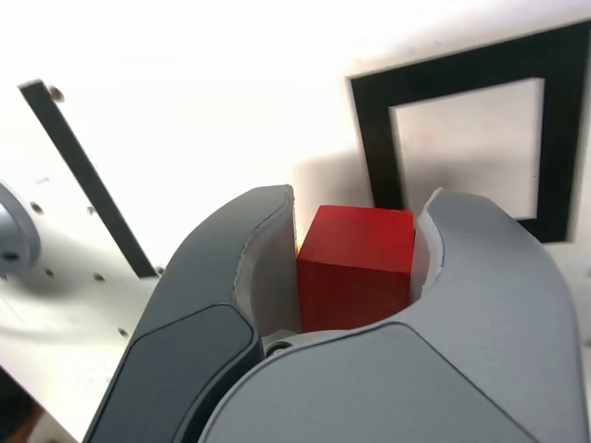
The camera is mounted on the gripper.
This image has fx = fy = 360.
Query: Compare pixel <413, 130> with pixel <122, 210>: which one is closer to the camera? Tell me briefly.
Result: Pixel <413, 130> is the nearer one.
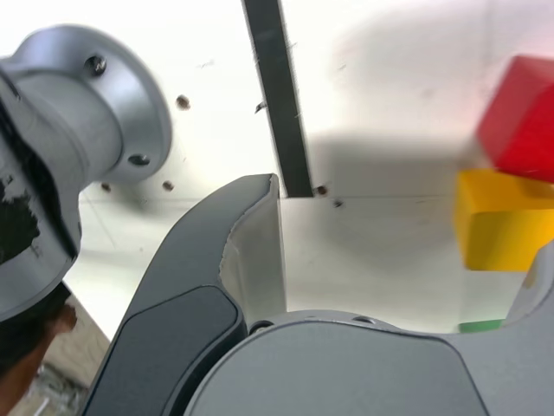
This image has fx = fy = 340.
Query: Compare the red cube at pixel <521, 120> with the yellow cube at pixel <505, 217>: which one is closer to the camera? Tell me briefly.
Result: The red cube is the nearer one.
